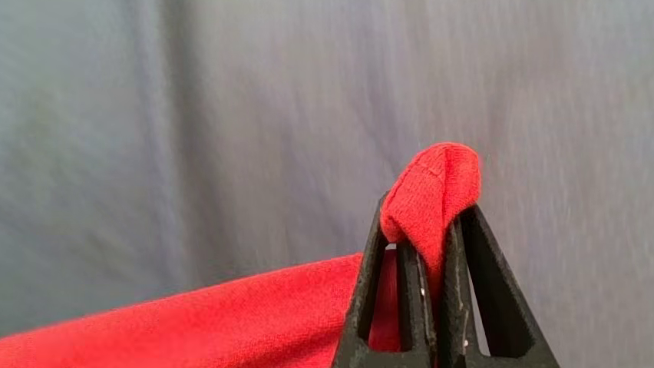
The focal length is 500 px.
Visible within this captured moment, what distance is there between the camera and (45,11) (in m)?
0.24

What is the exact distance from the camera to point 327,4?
8.98 inches

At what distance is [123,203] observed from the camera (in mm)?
217

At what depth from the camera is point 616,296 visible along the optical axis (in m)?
0.19

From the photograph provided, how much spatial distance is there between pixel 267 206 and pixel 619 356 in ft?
0.51

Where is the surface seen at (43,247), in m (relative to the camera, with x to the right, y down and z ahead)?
(-0.116, 0.027, 0.216)

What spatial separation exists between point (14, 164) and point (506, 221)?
20.9 centimetres

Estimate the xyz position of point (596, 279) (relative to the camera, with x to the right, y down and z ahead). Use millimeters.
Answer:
(110, 39, 189)

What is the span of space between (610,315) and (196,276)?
0.547 ft

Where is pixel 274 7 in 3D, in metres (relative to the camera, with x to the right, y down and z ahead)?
(-0.023, -0.078, 0.230)

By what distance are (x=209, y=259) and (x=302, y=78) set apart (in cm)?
8.7

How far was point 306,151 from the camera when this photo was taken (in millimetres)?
215

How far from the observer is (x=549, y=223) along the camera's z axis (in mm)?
198

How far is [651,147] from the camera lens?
20.3 cm

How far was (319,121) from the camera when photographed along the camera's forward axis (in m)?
0.22

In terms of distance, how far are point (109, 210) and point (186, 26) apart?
0.09 m

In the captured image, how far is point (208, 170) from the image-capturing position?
0.21m

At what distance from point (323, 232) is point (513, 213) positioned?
8.0 centimetres
